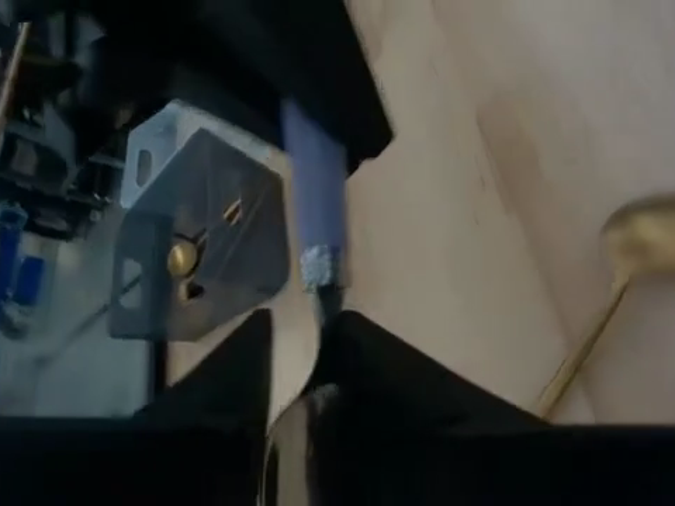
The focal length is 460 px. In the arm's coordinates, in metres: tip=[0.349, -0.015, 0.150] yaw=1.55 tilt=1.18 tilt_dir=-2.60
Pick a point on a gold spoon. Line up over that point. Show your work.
Gold spoon: at (660, 232)
Spot straight below the gripper: (586, 416)
Offset right in the image ≈ 0.052 m
Offset up in the image ≈ 0.061 m
Image right, in the arm's axes = (cos(yaw), sin(yaw)) = (cos(1.55), sin(1.55)) = (0.021, 1.000)
Image up, in the arm's axes = (-sin(yaw), cos(yaw)) = (-1.000, 0.021)
Move = offset right * image right + offset up * image up = 0.052 * (0.021, 1.000) + 0.061 * (-1.000, 0.021) = (-0.060, 0.053) m
Goal = tip + move = (0.349, -0.015) + (-0.060, 0.053) = (0.289, 0.038) m
Distance to move = sqrt((-0.060)^2 + 0.053^2) = 0.080 m
Already lined up (within 0.02 m)? 0.080 >= 0.02, so no
